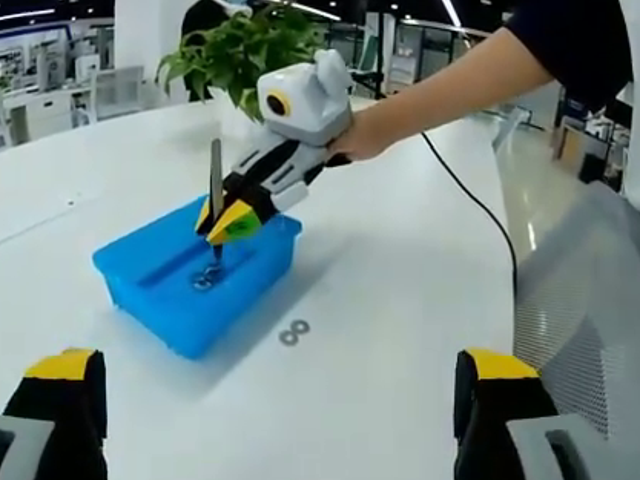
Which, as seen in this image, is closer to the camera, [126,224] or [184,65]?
[126,224]

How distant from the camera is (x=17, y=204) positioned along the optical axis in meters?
0.36

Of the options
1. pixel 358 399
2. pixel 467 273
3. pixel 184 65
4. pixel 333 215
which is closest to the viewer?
pixel 358 399

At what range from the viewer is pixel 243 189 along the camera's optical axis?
0.961 feet

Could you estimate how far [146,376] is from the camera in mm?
199

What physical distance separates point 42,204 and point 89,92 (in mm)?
2397

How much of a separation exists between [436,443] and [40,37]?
6367mm

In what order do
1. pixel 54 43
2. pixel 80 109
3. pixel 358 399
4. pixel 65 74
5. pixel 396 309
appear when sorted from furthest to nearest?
pixel 54 43
pixel 65 74
pixel 80 109
pixel 396 309
pixel 358 399

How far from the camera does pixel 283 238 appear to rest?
0.30m

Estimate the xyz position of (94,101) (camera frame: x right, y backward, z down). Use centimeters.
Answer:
(-174.3, -190.2, -105.9)

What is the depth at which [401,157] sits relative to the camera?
751 mm

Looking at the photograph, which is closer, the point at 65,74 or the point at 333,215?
the point at 333,215

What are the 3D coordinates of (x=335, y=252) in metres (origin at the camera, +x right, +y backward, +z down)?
(0.018, -0.375, 0.014)

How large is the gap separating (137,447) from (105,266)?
14.4 cm

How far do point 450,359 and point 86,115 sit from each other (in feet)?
9.30

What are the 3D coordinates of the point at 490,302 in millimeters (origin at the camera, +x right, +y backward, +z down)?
(189, -317, 72)

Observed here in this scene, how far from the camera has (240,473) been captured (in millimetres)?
155

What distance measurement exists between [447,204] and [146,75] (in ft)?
10.44

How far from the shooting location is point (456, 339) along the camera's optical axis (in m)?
0.27

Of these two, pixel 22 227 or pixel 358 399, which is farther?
pixel 22 227

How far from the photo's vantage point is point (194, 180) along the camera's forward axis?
0.51 m

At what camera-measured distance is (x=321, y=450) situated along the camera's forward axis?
0.581ft

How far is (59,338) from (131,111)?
2.73m
